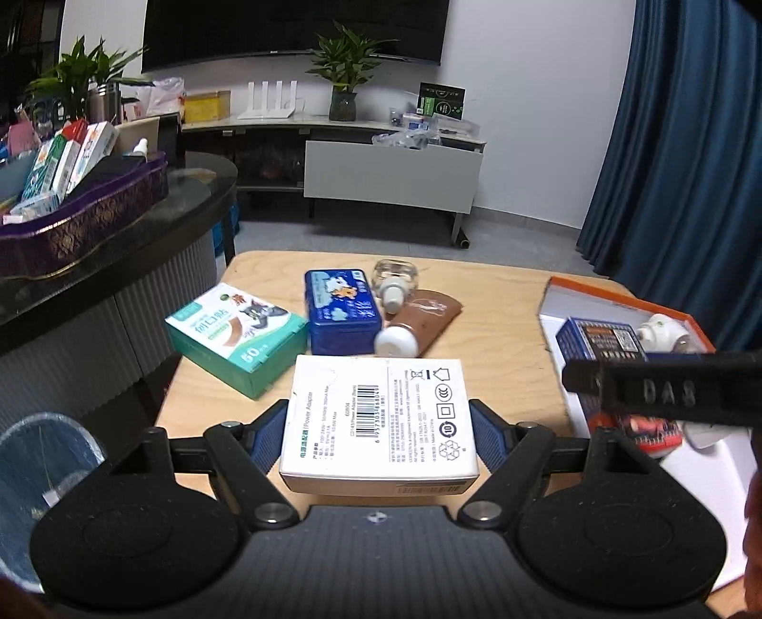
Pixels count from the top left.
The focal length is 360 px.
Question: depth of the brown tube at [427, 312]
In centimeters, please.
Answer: approx. 30.3 centimeters

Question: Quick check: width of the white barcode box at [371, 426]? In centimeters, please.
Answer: approx. 7.1 centimeters

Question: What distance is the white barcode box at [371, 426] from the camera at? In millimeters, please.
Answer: approx. 131 millimeters

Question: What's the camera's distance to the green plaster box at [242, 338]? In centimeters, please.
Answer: approx. 24.2 centimeters

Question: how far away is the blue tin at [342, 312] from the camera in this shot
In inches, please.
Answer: approx. 10.9 inches

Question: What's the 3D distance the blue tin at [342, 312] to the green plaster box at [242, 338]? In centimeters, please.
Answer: approx. 8.1 centimeters

